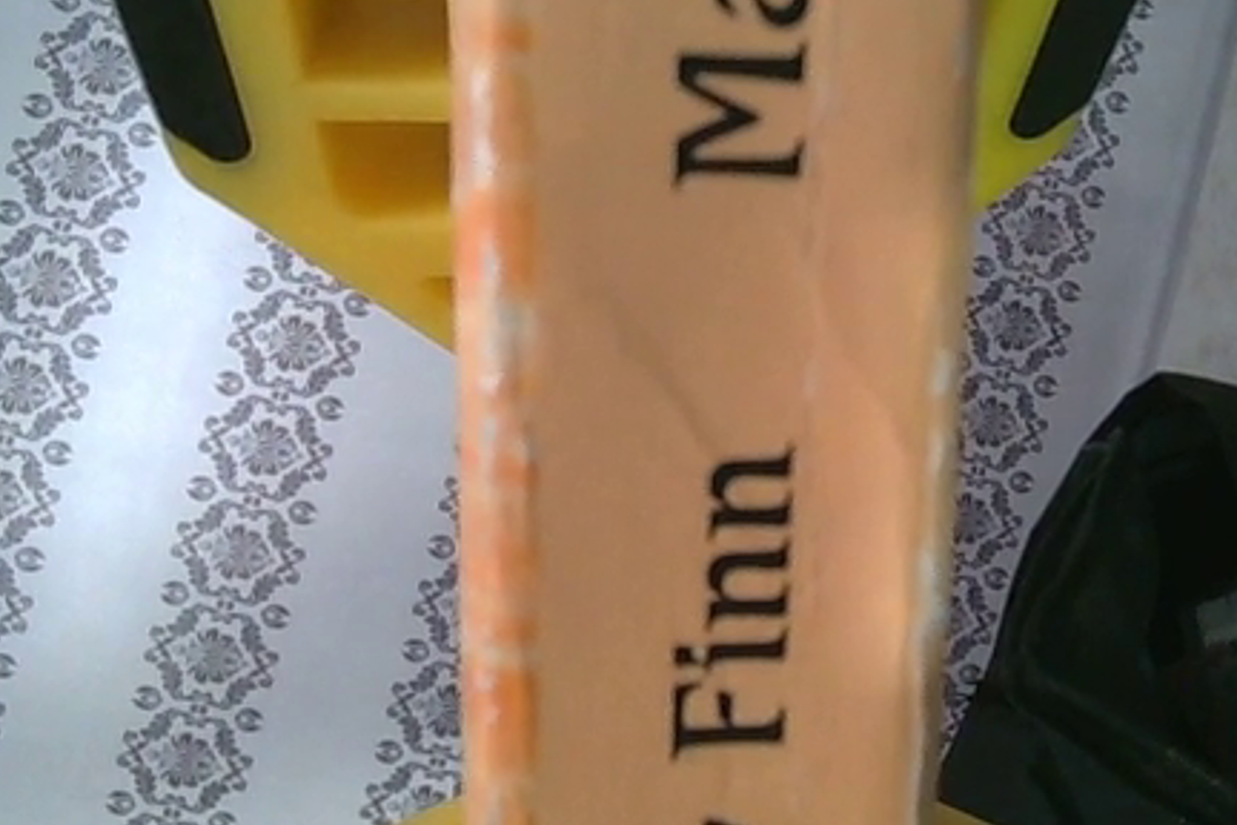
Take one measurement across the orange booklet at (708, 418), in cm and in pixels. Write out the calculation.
Real span ~ 2.3 cm
Endpoints: (462, 418), (954, 418)
Span in pixels = 954 - 462 = 492 px
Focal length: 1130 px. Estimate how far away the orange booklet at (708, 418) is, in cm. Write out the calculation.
Depth = focal length * real span / span in pixels = 1130 * 2.3 / 492 = 5.3 cm
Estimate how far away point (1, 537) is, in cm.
60.7
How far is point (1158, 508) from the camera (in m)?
0.40
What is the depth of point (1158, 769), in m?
0.28
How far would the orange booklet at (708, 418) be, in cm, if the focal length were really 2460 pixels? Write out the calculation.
Depth = focal length * real span / span in pixels = 2460 * 2.3 / 492 = 11.5 cm
